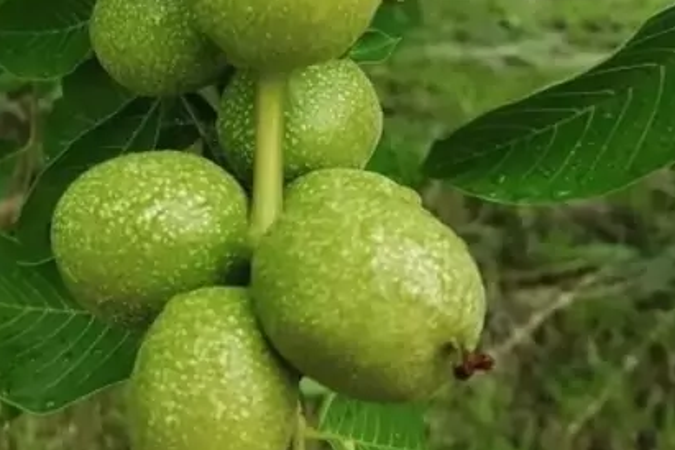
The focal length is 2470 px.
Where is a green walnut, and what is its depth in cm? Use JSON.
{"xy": [367, 291], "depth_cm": 45.8}
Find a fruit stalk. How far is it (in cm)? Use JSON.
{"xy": [268, 151], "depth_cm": 49.6}
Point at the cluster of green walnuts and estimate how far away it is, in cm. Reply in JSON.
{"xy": [258, 28], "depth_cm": 48.3}
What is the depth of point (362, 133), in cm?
52.6
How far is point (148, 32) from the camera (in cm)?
52.3
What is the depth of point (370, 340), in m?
0.457
